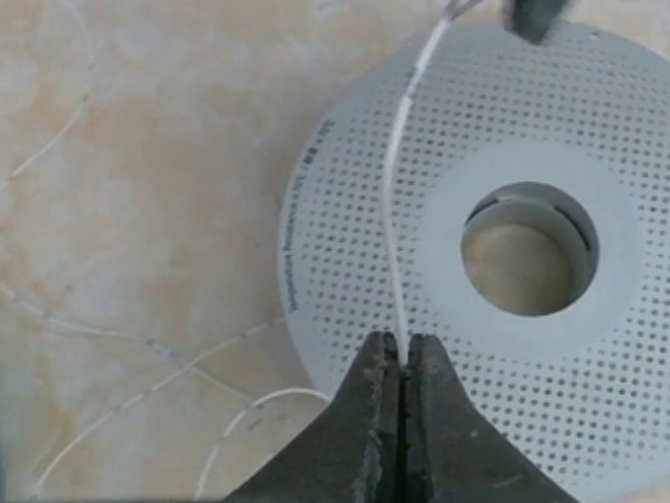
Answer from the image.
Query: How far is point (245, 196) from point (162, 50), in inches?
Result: About 3.6 in.
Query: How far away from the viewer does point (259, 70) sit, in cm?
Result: About 43.3 cm.
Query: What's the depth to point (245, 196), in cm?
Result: About 41.8 cm.
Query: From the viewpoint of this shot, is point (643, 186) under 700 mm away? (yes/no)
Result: Yes.
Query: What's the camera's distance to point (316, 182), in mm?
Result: About 346 mm.
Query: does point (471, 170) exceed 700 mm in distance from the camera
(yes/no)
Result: No.
